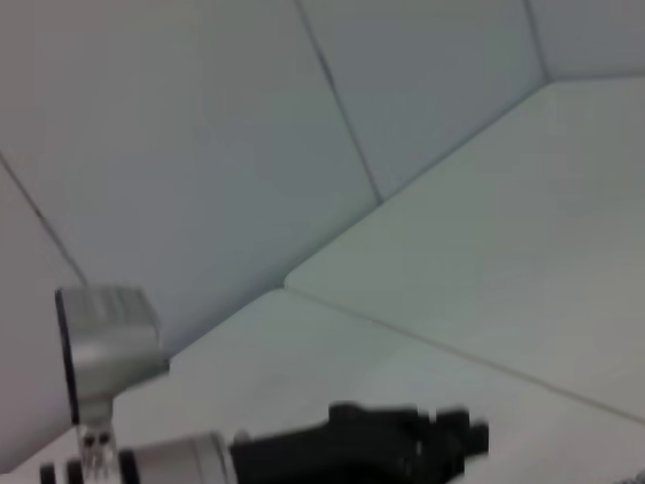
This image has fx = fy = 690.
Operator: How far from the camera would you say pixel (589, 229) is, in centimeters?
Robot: 70.8 centimeters
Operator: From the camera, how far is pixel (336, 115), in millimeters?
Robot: 895 millimeters
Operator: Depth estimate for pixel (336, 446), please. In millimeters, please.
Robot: 359 millimeters
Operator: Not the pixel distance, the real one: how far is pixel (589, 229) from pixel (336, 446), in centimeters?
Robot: 45.3 centimeters
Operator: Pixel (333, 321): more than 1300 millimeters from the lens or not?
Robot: No
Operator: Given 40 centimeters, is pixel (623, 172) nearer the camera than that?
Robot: No
